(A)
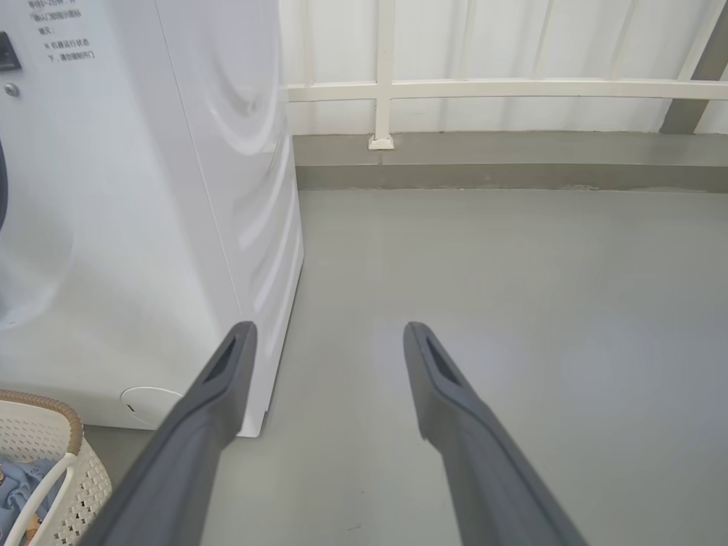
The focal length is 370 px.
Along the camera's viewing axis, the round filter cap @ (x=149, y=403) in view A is 16.2 in out.
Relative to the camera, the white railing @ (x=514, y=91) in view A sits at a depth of 36.7 in.
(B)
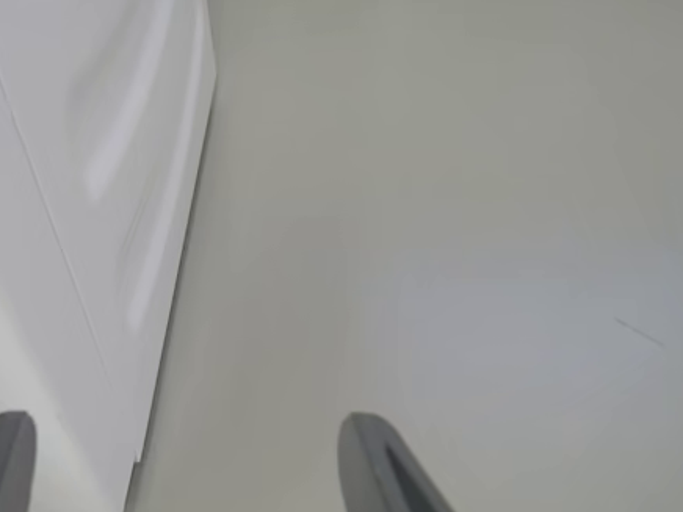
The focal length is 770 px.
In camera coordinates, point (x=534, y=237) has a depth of 20.3 in.
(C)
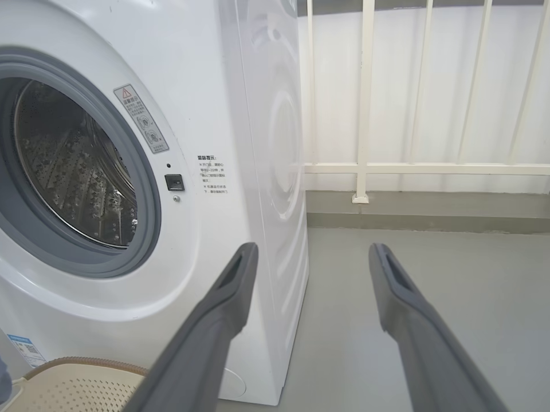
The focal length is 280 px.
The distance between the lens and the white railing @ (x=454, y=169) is 38.6 in.
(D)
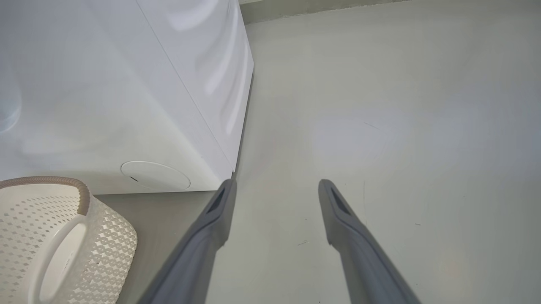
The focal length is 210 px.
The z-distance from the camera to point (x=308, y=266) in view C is 33.2 in.
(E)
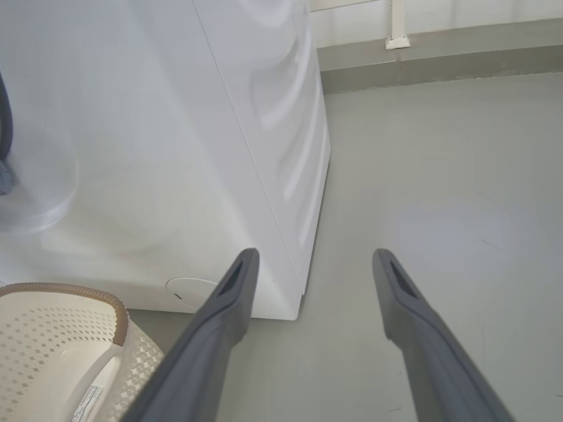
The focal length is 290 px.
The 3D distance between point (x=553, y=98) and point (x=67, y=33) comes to 33.4 in.
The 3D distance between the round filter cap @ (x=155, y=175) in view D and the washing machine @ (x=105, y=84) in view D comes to 7.3 in.
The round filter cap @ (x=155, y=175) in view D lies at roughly 13.3 in from the camera.
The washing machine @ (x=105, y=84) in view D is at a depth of 7.3 in.
